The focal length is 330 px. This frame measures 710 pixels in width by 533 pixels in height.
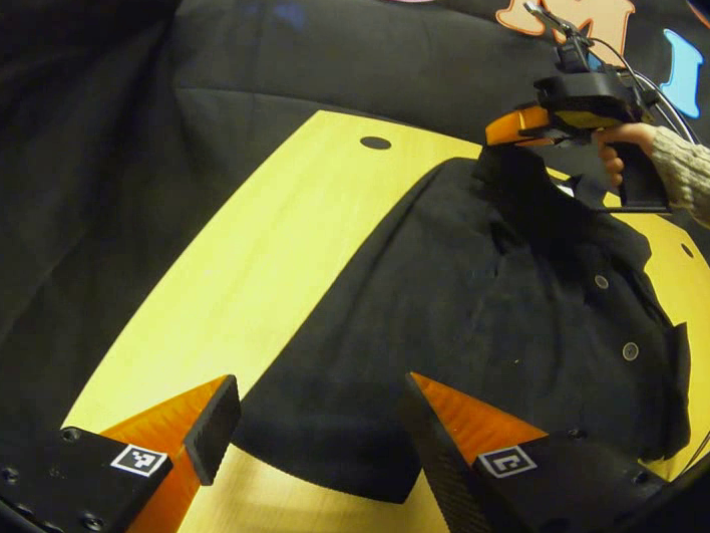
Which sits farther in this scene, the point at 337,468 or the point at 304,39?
the point at 304,39

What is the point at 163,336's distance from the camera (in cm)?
18.6

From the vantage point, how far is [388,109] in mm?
635

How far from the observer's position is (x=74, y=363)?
0.358m

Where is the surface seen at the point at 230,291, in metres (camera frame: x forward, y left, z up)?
(0.223, 0.093, -0.022)

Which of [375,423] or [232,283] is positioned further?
[232,283]

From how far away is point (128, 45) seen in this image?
343mm

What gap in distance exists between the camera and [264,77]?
1.934 ft

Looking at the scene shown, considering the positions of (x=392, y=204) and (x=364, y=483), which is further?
(x=392, y=204)

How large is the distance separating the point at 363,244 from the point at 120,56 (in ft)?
2.019

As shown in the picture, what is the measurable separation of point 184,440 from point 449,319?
7.98 inches

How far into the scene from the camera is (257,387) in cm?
17.6

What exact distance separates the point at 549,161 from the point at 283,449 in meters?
0.794

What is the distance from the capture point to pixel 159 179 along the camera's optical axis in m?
0.607

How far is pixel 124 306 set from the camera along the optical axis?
1.693 ft

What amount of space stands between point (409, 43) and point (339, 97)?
0.724ft

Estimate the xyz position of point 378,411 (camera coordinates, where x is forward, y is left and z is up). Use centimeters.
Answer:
(17.8, -1.6, -10.1)
